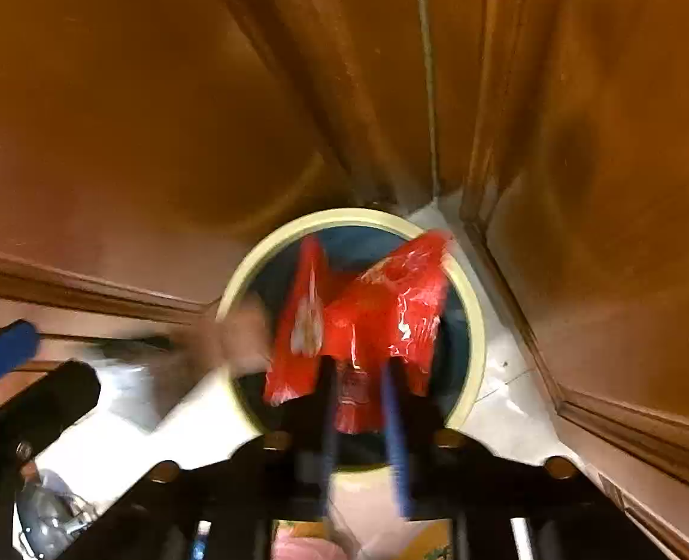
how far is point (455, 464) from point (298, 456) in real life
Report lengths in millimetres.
36 mm
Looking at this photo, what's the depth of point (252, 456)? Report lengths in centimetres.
7.6 cm
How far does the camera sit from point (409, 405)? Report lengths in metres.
0.096 m
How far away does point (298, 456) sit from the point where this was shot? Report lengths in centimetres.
7.8 cm
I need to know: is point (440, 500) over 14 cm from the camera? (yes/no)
no
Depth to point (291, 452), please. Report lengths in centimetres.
7.9 cm
